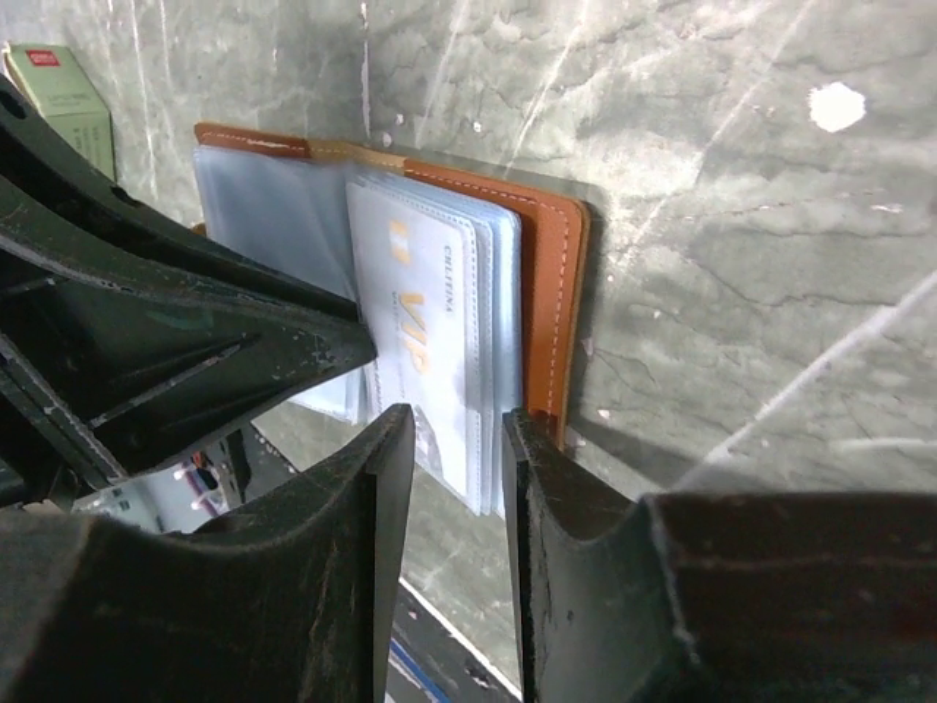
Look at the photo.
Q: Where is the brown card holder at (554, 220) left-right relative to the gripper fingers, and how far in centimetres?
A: right: 1.9
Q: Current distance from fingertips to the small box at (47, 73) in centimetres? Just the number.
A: 32.6
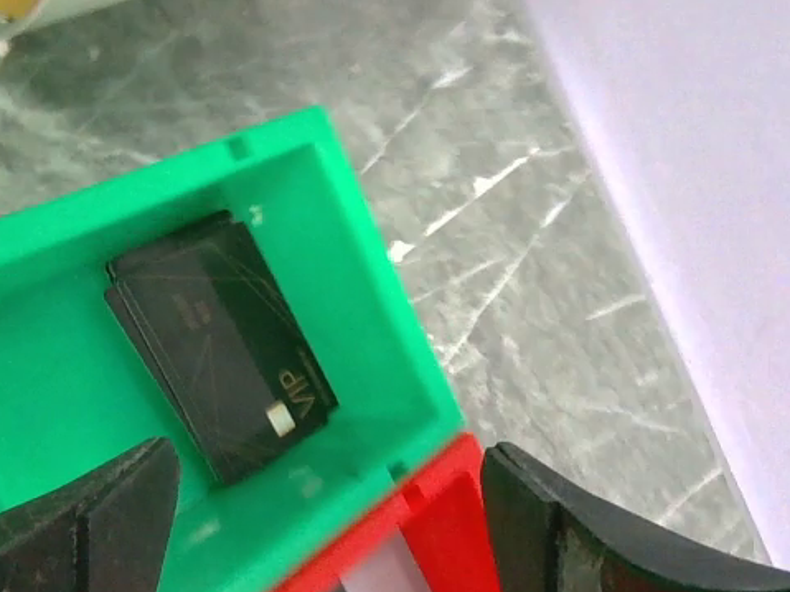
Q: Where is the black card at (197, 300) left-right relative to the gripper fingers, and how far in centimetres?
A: left: 5.5
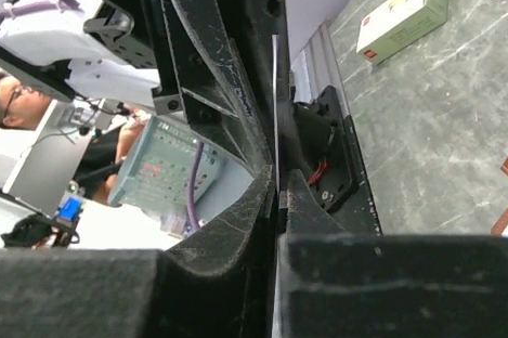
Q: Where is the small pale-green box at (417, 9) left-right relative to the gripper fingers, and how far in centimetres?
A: right: 12.3
